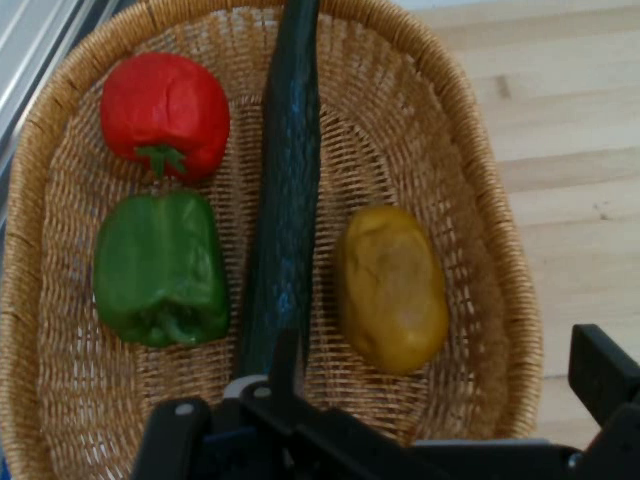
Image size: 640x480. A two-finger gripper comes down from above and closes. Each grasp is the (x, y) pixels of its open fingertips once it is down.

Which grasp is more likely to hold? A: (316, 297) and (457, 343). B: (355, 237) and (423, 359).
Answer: A

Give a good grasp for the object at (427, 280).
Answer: [[317, 297], [459, 293]]

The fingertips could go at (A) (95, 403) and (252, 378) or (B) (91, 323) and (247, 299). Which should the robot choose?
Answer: B

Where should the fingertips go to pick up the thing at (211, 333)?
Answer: [[87, 288], [243, 257]]

